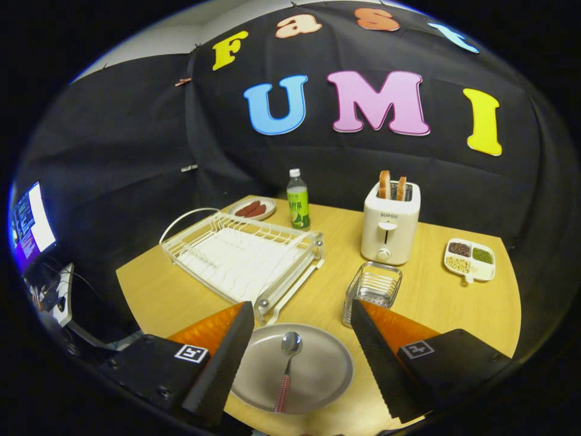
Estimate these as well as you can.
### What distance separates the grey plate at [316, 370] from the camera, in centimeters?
Approx. 21 centimeters

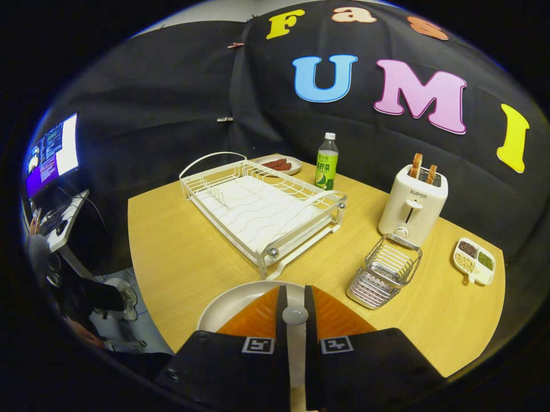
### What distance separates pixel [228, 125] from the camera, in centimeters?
Approx. 109 centimeters

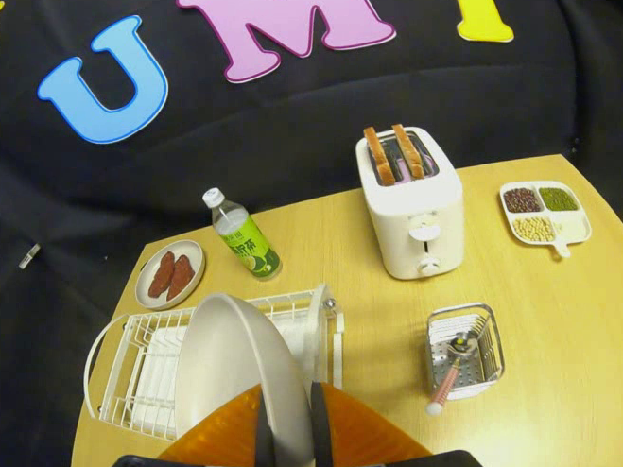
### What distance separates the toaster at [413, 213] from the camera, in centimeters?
Approx. 35 centimeters

